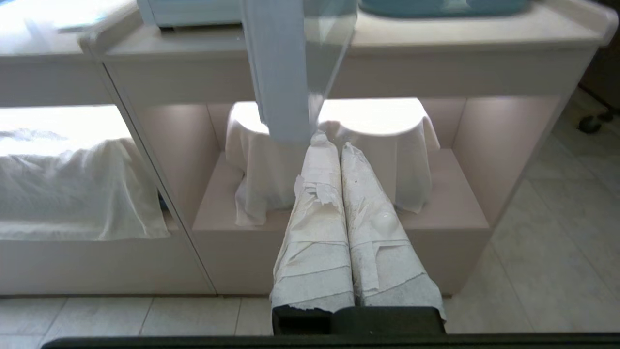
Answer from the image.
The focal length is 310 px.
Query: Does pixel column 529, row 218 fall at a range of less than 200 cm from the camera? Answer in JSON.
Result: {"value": true}
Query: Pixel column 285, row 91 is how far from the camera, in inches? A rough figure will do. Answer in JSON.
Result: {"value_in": 10}
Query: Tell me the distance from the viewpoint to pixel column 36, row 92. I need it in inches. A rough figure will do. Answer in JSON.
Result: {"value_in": 23}
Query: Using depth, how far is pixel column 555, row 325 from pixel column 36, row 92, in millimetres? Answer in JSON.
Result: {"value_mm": 1549}
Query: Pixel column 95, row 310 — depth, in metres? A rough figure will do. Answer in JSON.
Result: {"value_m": 1.13}
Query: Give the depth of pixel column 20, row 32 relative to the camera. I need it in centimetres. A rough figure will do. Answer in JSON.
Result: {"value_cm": 62}
